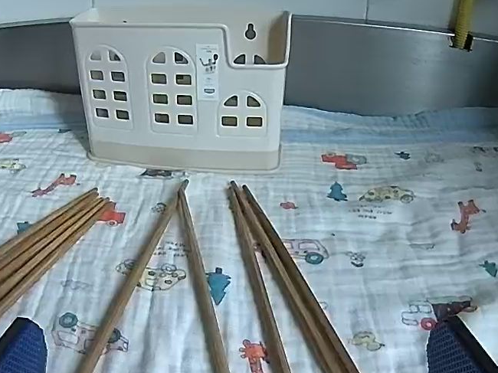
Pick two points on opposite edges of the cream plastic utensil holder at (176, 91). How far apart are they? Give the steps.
True size: about 15.7 cm
Edge pixels: (179, 169), (181, 7)
Size in pixels = sqrt((181 - 179)^2 + (169 - 7)^2) = 162 px
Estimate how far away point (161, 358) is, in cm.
26.8
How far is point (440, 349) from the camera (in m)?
0.10
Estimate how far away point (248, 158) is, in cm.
43.9
